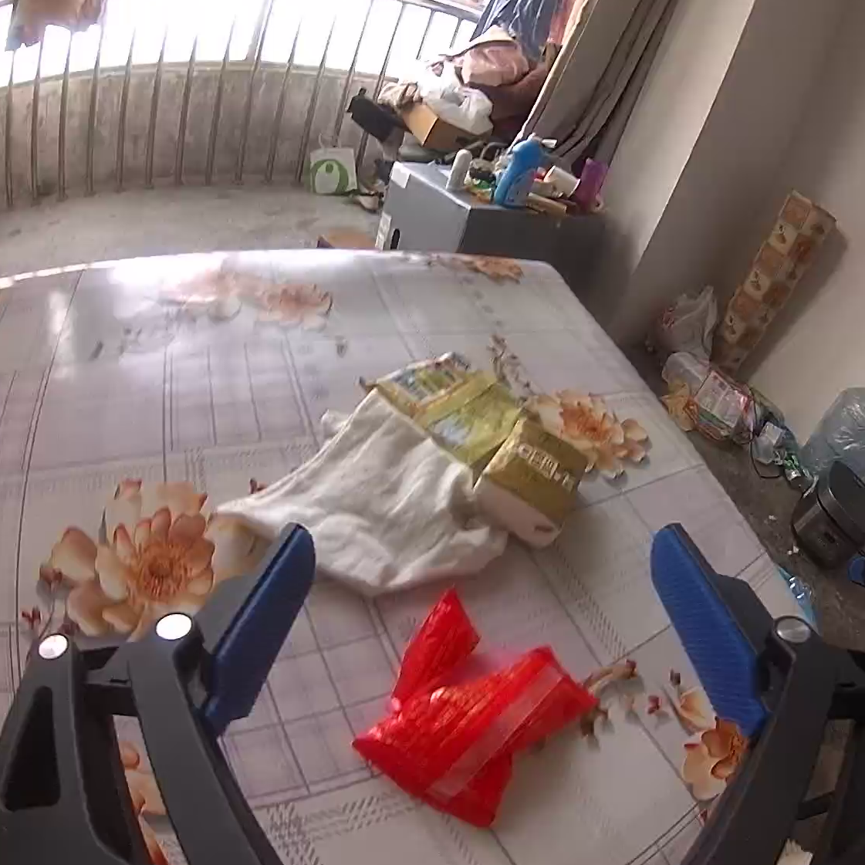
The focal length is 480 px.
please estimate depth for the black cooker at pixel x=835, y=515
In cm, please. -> ~96.5 centimeters
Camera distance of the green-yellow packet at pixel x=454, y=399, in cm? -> ~33.1 centimeters
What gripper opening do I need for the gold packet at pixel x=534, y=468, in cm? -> ~5.4 centimeters
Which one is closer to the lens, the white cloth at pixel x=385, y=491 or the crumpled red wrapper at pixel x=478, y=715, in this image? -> The crumpled red wrapper
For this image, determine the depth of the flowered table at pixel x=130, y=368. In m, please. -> ~0.270 meters
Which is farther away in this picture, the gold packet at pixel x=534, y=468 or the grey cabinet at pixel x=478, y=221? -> The grey cabinet
